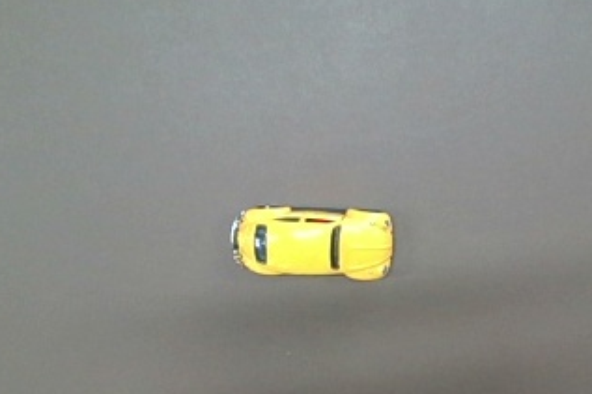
[request] What does the car measure across (centimeters)? Round it.
[reply] Approx. 5 centimetres
[request] Measure the car for me, longest side. I need it in centimeters. Round it.
[reply] Approx. 11 centimetres
[request] Range to the car (centimeters)? Round it.
[reply] Approx. 47 centimetres
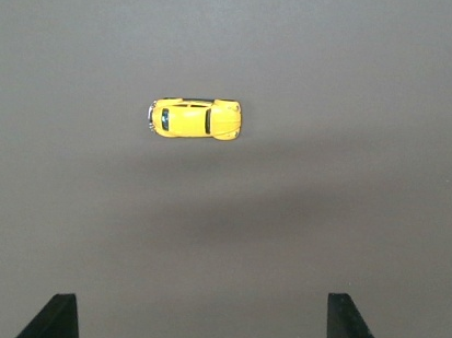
[request] Range to the car (centimeters)? Round it.
[reply] Approx. 49 centimetres
